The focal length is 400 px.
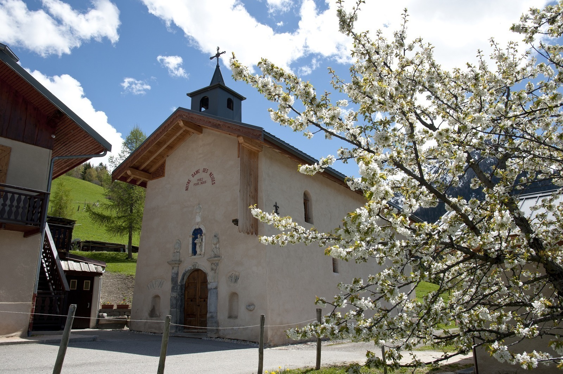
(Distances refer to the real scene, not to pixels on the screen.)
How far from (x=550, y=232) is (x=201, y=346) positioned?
8072 mm

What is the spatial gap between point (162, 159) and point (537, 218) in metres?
12.9

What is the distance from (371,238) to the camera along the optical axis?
163 inches

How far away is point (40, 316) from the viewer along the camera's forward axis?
410 inches

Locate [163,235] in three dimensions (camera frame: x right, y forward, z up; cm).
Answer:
(-422, 1426, -175)

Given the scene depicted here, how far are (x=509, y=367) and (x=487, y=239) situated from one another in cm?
374

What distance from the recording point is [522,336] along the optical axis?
4344mm

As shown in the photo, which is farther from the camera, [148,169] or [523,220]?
[148,169]

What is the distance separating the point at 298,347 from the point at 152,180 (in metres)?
8.54

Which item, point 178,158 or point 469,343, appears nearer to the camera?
point 469,343

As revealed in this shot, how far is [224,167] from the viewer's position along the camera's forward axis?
1323cm

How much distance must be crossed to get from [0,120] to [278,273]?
338 inches

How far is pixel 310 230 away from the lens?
543cm

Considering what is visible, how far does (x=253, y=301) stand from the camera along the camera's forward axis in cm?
1133

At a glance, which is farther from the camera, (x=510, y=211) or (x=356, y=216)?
(x=510, y=211)

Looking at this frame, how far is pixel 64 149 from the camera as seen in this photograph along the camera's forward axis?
12.7m

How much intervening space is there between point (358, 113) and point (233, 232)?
26.2 ft

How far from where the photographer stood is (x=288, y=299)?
1189cm

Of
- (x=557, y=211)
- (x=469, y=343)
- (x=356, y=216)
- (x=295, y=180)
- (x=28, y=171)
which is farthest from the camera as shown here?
(x=295, y=180)

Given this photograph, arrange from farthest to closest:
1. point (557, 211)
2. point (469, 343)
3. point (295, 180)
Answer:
1. point (295, 180)
2. point (557, 211)
3. point (469, 343)

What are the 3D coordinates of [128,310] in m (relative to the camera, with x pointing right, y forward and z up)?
(-6.35, 16.55, -5.15)

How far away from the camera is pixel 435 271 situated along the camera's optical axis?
4875mm

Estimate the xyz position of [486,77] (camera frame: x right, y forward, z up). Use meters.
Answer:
(3.32, 6.43, 1.77)
